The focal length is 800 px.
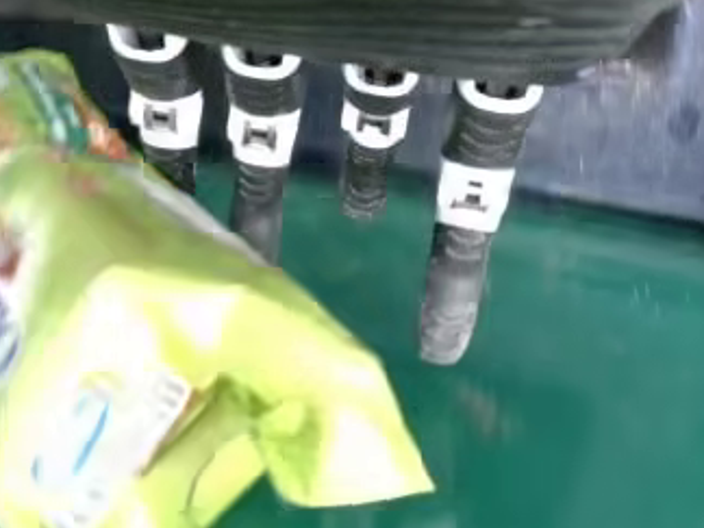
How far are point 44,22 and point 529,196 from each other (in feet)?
0.573

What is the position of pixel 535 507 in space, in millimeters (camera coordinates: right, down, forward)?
(32, 43, 134)

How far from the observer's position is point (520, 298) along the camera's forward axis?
189 millimetres

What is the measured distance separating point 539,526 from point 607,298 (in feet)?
0.250

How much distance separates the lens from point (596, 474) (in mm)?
141

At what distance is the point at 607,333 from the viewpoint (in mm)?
178

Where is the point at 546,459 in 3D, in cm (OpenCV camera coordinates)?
(3.7, 3.7, 14.5)

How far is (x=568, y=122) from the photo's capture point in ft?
0.697

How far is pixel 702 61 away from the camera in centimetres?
19.1

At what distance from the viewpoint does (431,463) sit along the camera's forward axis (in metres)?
0.142

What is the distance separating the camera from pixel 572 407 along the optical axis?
157 millimetres

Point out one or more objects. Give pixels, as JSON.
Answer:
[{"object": "packet", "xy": [90, 335]}]

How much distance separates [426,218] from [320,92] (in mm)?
49

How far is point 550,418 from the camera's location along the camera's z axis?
0.506ft
